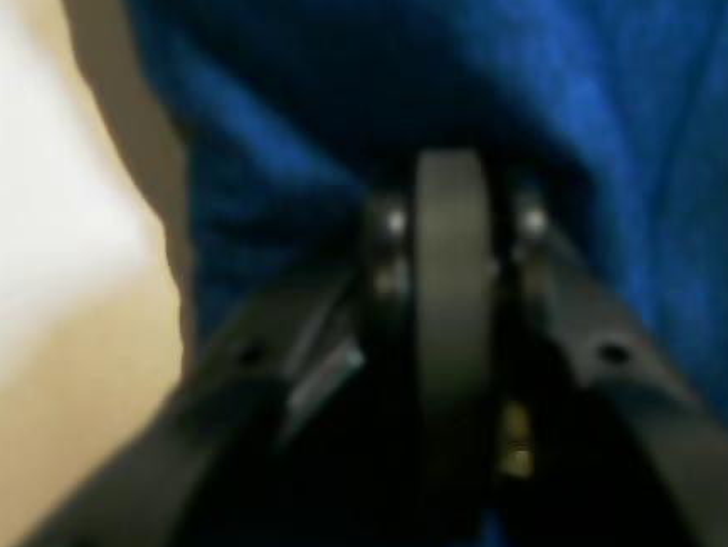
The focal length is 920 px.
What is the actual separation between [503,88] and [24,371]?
0.073 meters

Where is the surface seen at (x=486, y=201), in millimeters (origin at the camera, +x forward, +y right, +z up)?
(109, 15, 9)

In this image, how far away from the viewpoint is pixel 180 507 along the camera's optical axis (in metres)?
0.068

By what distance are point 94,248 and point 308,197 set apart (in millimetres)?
32

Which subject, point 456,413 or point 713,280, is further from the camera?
point 713,280

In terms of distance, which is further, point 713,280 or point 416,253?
point 713,280

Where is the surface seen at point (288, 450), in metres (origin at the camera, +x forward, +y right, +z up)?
(0.081, -0.006, -0.015)

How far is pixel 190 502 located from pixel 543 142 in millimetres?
70

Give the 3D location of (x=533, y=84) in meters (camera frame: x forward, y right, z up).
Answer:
(0.115, 0.022, 0.024)

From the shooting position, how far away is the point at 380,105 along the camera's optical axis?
0.120m

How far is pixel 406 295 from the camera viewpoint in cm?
9.9

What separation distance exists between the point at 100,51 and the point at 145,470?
8.3cm

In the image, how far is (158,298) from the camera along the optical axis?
0.132 meters

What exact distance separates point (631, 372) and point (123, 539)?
0.044 metres

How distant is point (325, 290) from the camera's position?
3.78 inches

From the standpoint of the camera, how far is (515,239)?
10.2cm

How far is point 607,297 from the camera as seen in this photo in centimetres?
9.2

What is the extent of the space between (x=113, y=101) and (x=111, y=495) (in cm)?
8.0

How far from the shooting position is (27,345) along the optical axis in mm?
126

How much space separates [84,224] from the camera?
131 mm
